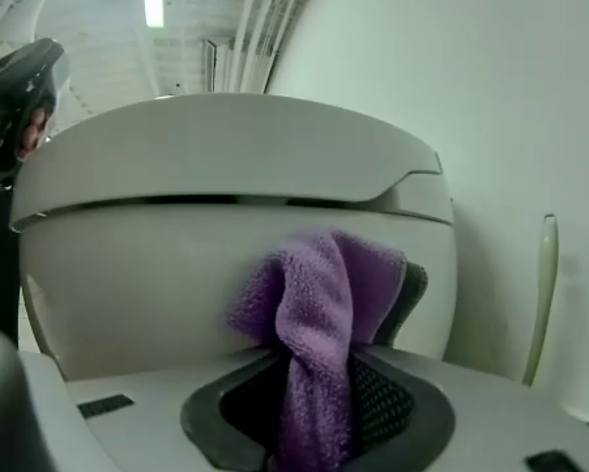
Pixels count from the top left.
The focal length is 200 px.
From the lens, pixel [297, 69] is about 121.5cm away.
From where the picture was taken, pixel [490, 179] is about 23.4cm away.
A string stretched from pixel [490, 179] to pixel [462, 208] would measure 7.3cm.
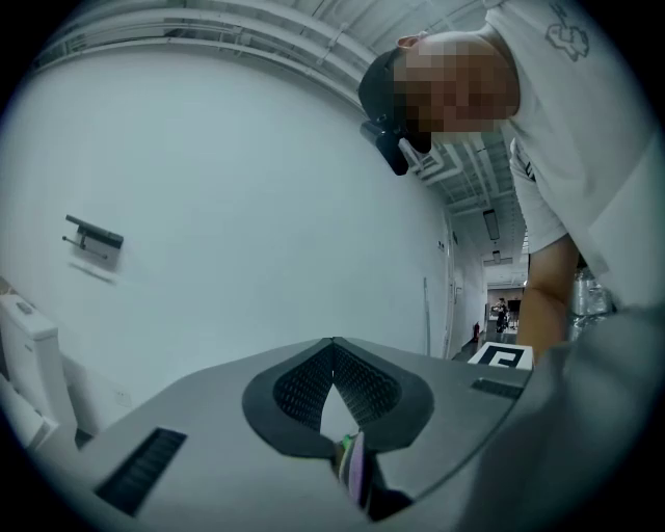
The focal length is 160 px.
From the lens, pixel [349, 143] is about 95.4cm away.
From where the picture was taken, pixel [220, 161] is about 51.9cm away.
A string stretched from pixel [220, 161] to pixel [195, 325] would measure 66.7cm.
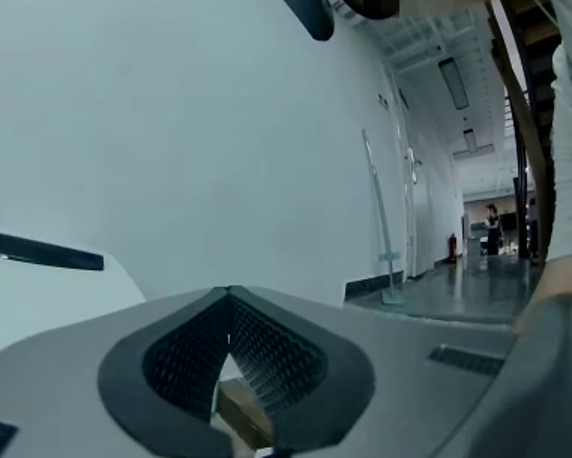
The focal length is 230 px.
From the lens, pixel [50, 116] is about 30.8cm away.
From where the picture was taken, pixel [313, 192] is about 98.1cm away.
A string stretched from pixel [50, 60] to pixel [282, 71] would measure 90.0cm.
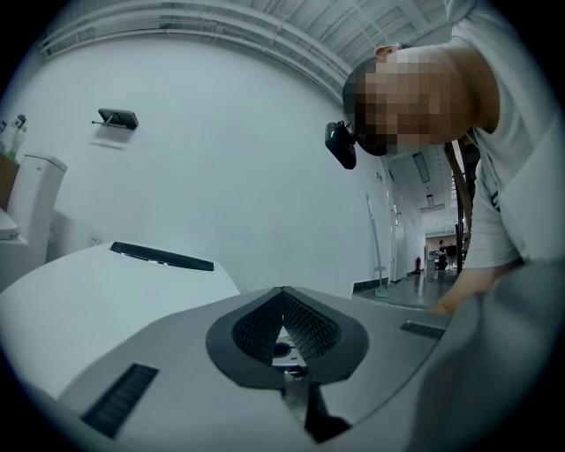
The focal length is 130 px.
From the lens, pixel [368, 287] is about 108.9cm away.
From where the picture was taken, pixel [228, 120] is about 63.3cm away.
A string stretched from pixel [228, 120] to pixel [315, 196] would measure 72.4cm.
